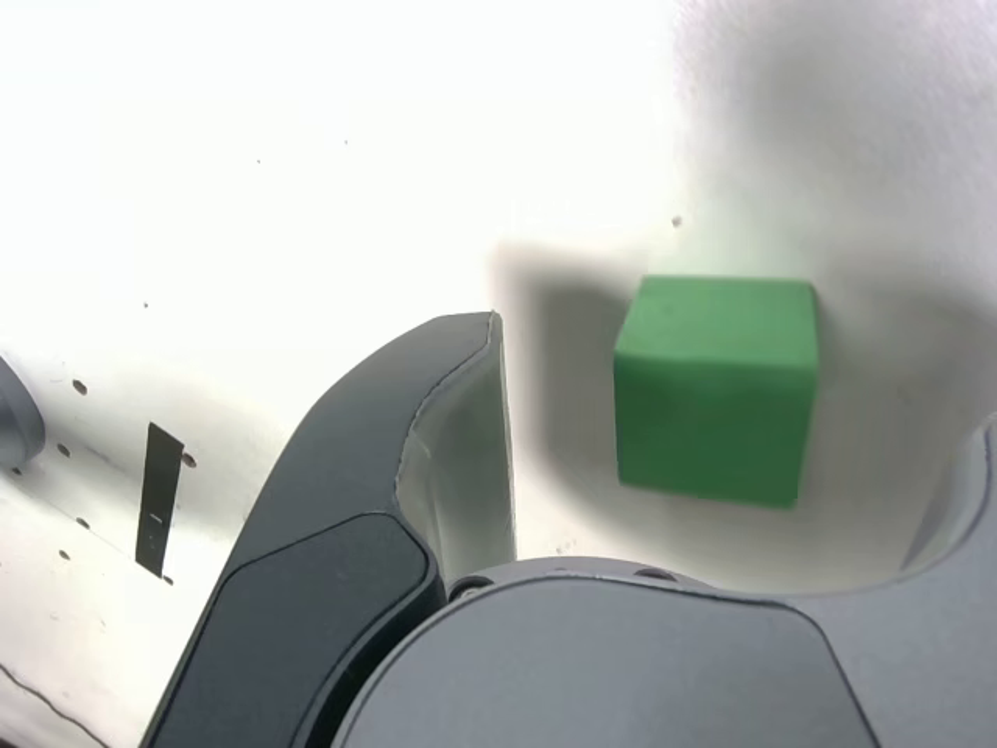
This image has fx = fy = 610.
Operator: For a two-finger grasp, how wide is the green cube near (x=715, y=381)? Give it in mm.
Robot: 39
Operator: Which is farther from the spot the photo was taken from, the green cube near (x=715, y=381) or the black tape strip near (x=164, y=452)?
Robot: black tape strip
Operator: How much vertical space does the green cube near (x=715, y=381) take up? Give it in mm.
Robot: 41
